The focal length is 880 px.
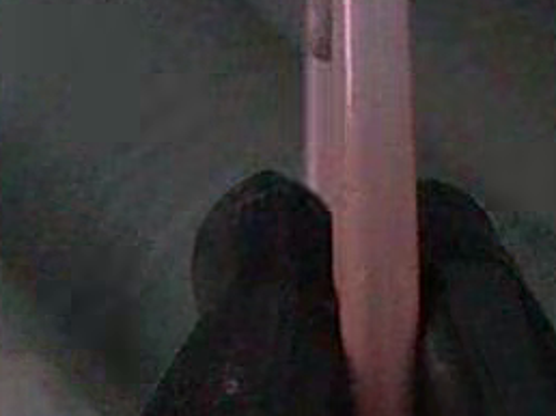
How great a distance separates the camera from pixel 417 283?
7.0 centimetres

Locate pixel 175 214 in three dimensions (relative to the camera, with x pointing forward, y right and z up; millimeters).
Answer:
(472, -56, -3)

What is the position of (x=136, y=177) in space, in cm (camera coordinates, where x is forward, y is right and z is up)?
(48.2, -7.9, 1.7)

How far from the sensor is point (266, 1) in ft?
2.002

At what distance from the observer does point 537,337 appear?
6.7 centimetres

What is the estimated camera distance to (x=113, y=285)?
1.575ft

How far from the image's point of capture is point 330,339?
0.219ft

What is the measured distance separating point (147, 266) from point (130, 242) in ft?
0.056

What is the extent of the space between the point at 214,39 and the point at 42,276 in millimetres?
181

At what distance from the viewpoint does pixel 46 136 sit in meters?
0.496

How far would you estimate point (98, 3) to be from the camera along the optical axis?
538 mm

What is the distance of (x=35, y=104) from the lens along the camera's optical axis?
1.640 ft

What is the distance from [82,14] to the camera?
530 mm

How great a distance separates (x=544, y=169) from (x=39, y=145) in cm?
31.4

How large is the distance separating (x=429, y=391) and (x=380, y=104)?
0.024 m

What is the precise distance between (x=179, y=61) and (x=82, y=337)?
17.4 cm

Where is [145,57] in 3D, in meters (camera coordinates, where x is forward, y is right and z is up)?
(0.522, -0.080, 0.091)
